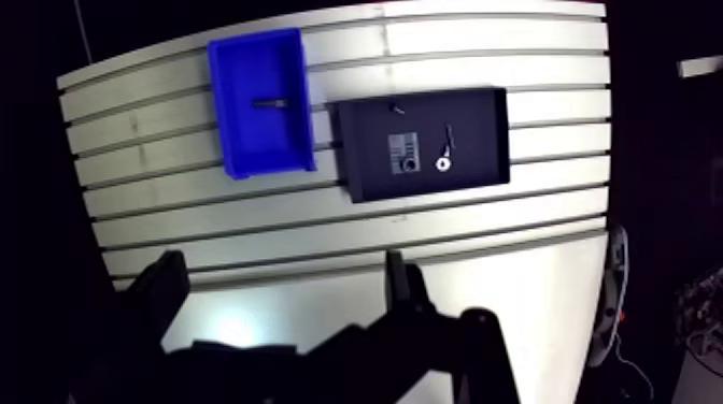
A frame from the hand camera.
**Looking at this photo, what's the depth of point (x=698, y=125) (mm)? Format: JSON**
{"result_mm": 1441}

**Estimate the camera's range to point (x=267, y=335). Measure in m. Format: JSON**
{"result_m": 0.600}

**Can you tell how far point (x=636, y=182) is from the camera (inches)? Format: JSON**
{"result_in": 59.4}

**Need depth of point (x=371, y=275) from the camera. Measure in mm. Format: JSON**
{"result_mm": 569}

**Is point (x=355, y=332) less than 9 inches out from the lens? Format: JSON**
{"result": true}

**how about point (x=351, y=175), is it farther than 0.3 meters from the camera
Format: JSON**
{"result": true}

